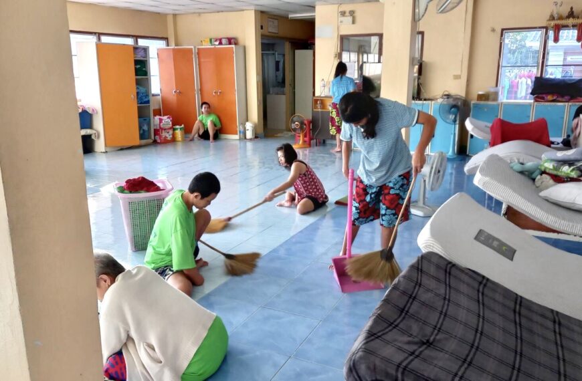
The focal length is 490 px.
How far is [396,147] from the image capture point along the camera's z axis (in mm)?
3035

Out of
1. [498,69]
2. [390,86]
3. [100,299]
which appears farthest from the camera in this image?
[498,69]

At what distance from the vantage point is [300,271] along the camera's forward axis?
340 centimetres

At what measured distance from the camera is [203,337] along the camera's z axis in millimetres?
2166

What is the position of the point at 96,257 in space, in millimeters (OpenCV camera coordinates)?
(-827, 283, 2066)

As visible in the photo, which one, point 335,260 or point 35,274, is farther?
point 335,260

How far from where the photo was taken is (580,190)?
8.81 feet

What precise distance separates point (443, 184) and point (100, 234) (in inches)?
157

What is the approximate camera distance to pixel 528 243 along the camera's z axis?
205 centimetres

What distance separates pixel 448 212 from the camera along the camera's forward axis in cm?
199

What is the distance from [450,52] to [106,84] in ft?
19.3

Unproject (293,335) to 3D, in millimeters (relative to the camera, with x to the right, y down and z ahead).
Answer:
(12, 772, 2578)

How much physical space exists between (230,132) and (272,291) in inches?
295

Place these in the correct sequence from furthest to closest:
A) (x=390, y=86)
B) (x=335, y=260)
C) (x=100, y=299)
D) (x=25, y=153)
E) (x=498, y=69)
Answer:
(x=498, y=69) → (x=390, y=86) → (x=335, y=260) → (x=100, y=299) → (x=25, y=153)

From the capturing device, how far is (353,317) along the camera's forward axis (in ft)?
9.02

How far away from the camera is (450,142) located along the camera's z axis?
795 cm

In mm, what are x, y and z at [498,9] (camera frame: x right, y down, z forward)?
(3277, -2854, 7660)

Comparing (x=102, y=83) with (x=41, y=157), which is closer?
(x=41, y=157)

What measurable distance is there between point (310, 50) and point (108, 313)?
9.84 metres

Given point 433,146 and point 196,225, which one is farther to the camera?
point 433,146

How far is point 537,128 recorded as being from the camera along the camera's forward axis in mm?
4910

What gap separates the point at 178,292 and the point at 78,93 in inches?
295

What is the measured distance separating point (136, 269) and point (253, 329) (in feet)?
2.74
